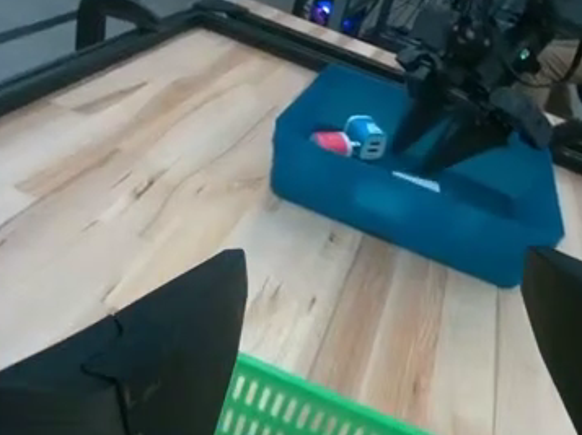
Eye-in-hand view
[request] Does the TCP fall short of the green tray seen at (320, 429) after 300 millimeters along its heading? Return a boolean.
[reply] false
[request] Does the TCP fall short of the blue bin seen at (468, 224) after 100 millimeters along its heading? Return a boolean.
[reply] true
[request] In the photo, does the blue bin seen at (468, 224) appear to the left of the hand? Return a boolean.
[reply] false
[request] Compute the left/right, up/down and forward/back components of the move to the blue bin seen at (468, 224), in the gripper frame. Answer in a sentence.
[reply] In the gripper's frame, the offset from the fingertips to the blue bin seen at (468, 224) is 9.2 centimeters to the right, 12.9 centimeters down and 30.4 centimeters forward.
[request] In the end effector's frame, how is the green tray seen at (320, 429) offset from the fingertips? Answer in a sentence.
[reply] In the gripper's frame, the offset from the fingertips to the green tray seen at (320, 429) is 2.3 centimeters to the left, 15.5 centimeters down and 11.0 centimeters forward.
